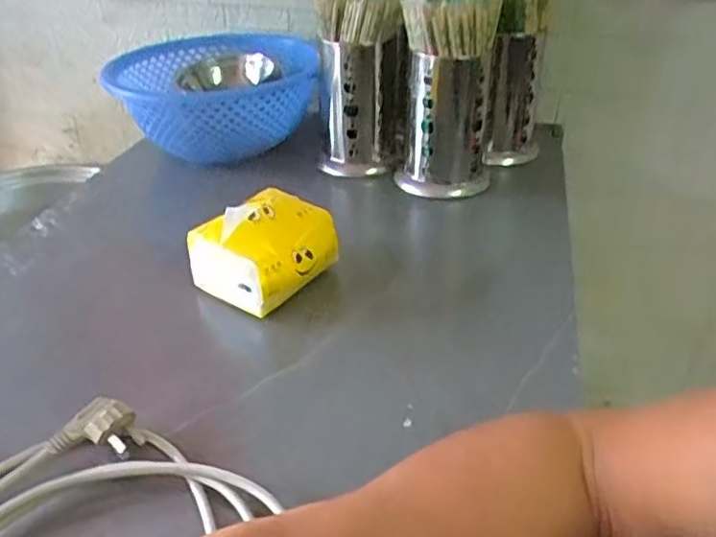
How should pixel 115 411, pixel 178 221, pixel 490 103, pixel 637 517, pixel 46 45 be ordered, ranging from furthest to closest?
pixel 46 45
pixel 178 221
pixel 490 103
pixel 115 411
pixel 637 517

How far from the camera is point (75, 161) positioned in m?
1.16

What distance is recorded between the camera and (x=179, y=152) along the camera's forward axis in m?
0.85

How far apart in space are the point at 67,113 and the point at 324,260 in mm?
724

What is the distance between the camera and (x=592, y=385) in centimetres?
121.8

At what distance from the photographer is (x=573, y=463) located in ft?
1.07

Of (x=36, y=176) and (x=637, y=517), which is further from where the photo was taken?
(x=36, y=176)

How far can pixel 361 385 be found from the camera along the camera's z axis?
51.1 centimetres

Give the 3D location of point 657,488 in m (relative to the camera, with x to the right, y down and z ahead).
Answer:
(0.136, 0.100, 0.300)

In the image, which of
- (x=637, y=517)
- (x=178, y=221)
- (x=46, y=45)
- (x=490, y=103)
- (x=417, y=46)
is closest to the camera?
(x=637, y=517)

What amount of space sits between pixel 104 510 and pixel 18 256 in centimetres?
35.4

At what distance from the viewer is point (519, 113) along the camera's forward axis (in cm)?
89.9

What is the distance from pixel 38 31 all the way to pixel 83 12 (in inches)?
3.39

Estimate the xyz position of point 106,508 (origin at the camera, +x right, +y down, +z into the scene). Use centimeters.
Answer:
(-16.3, 15.5, 42.7)

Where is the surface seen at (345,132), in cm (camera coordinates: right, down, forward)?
(-1.6, -16.7, 81.1)

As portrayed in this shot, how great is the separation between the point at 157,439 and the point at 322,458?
11.7cm

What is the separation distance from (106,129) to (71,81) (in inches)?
3.57

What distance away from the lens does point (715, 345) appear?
1154 millimetres

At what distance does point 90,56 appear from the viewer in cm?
103.7

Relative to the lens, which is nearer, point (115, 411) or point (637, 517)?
point (637, 517)

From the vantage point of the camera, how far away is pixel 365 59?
31.63 inches

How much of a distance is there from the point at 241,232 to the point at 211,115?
277 millimetres

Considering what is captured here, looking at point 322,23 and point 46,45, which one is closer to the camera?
point 322,23
